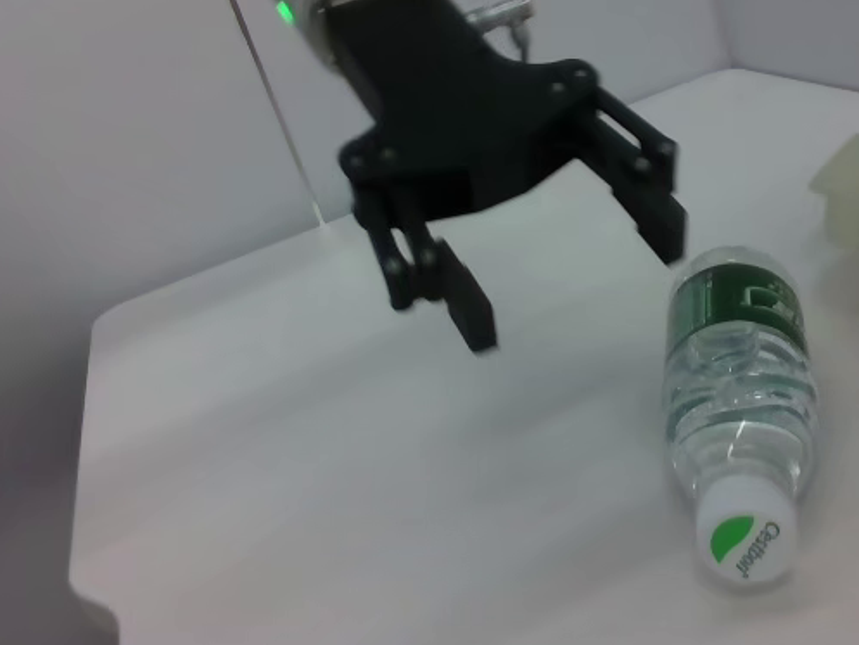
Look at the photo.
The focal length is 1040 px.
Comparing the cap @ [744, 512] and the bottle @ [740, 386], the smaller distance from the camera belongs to the cap.
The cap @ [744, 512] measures three centimetres across.
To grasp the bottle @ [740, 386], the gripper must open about six centimetres.
